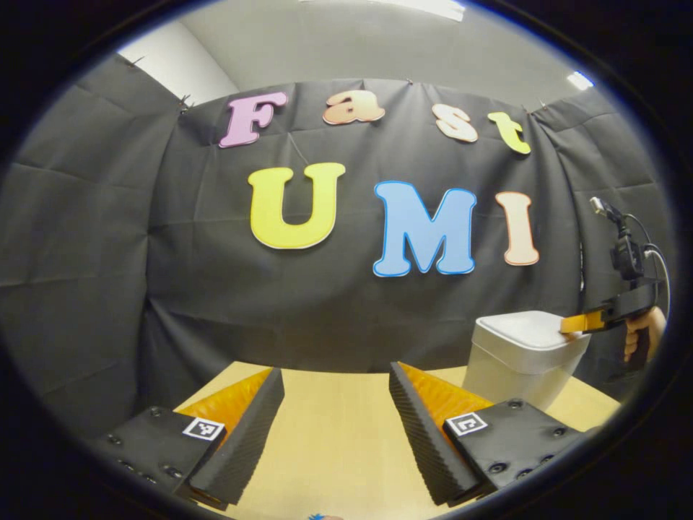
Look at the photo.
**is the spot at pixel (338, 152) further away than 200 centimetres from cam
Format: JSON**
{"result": false}

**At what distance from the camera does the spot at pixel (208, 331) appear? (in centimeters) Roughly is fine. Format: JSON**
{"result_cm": 75}

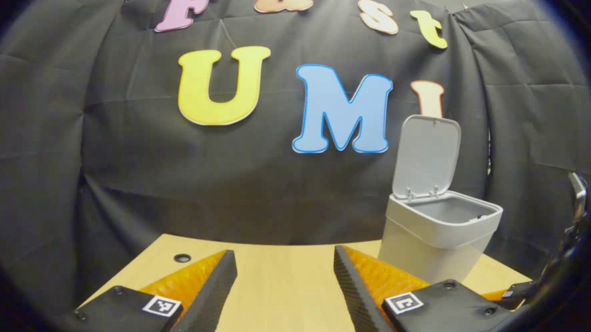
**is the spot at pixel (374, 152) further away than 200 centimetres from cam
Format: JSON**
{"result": false}

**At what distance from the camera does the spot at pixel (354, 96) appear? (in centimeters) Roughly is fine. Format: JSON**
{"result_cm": 77}

